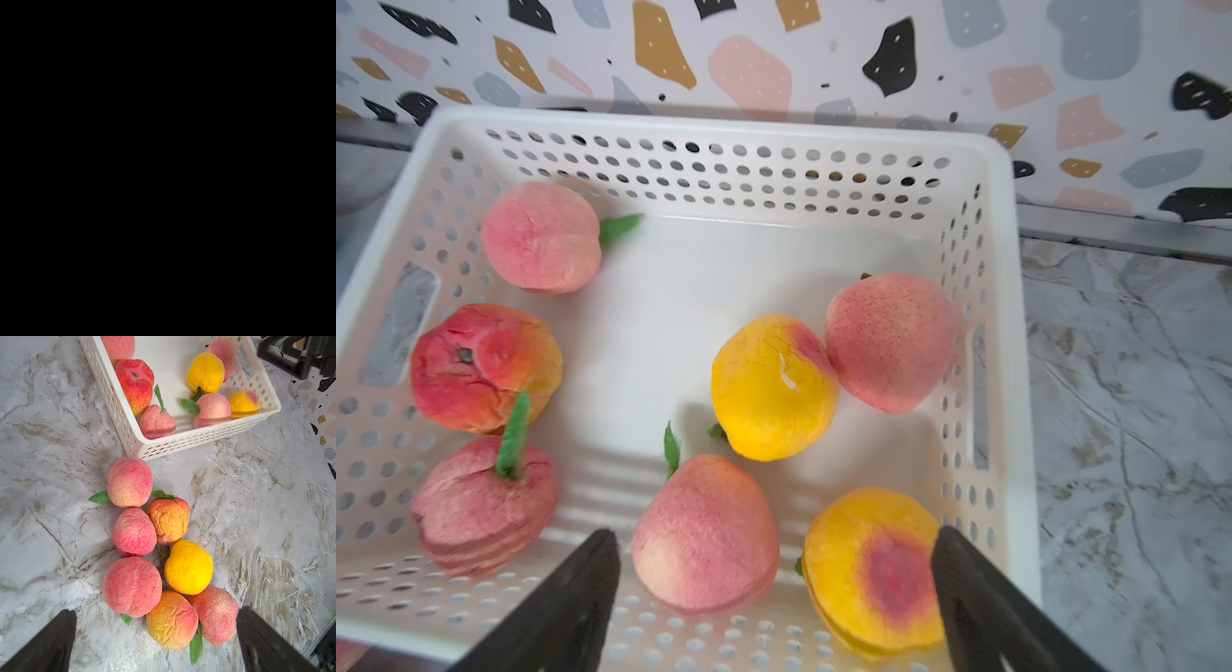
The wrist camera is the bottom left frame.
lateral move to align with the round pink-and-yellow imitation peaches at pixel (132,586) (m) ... left 0.028
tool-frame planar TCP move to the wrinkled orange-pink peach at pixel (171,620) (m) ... right 0.018, then down 0.126
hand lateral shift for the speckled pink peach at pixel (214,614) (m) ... right 0.074
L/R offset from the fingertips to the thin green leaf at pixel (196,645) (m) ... right 0.053
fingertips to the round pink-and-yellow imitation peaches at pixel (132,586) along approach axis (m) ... 0.094
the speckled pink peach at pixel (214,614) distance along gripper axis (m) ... 0.099
